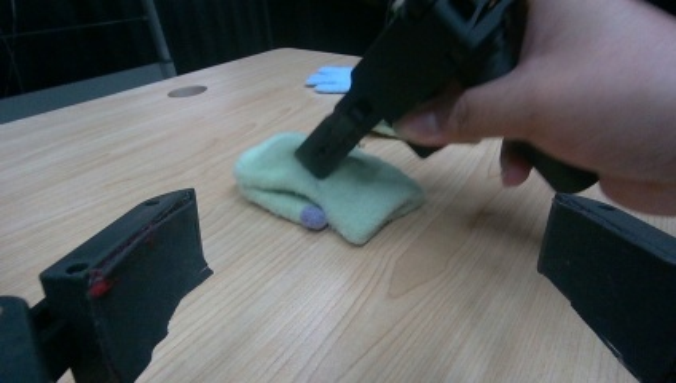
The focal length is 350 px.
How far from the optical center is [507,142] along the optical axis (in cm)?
16.6

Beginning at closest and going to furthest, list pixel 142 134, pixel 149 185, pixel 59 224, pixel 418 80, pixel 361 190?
1. pixel 418 80
2. pixel 361 190
3. pixel 59 224
4. pixel 149 185
5. pixel 142 134

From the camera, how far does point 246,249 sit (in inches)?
7.62

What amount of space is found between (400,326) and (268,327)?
0.188ft

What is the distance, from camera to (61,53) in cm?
117.6

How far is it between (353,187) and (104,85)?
144.2 cm

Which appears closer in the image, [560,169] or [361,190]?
[560,169]

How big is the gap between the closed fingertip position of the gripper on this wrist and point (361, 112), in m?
0.055

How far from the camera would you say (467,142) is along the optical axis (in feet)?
0.492

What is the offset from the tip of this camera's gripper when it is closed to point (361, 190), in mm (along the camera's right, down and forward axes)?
(4, -8, 88)

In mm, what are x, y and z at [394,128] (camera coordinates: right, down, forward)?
(25, -28, 155)

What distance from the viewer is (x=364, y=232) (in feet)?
0.614

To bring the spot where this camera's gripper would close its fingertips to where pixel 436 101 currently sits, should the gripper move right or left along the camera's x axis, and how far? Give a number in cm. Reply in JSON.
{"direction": "right", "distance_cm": 3.1}

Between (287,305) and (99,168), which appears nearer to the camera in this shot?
(287,305)

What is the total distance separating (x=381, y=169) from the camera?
0.215 meters

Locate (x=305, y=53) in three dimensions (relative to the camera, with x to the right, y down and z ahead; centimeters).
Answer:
(-5.7, -24.2, 60.4)

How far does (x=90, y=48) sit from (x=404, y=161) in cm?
140.0

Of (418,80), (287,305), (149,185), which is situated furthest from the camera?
(149,185)

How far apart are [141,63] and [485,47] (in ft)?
4.805

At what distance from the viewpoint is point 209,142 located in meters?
0.314

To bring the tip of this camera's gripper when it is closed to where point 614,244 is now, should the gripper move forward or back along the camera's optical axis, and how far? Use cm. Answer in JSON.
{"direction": "back", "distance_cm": 4.6}

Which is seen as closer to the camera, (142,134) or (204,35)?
(142,134)

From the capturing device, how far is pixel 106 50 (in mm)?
1225

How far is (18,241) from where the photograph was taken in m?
0.210

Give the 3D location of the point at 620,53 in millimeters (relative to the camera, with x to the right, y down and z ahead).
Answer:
(88, -43, 107)

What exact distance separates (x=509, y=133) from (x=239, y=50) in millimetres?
1211
